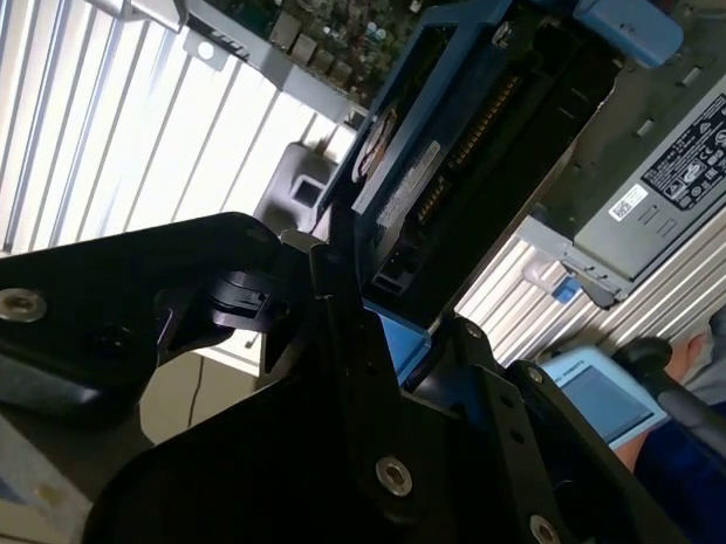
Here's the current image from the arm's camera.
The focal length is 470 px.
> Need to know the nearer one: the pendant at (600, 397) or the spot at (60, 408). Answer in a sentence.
Depth-wise, of the pendant at (600, 397) and the spot at (60, 408), the nearer is the spot at (60, 408).
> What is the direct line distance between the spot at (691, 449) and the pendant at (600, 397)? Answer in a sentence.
Between the spot at (691, 449) and the pendant at (600, 397), the distance is 329 mm.
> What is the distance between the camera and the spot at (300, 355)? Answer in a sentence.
In this image, the depth of the spot at (300, 355) is roughly 95 mm.
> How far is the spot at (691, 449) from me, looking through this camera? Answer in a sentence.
In this image, the depth of the spot at (691, 449) is roughly 779 mm.
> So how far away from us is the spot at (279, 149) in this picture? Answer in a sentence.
In this image, the depth of the spot at (279, 149) is roughly 452 mm.
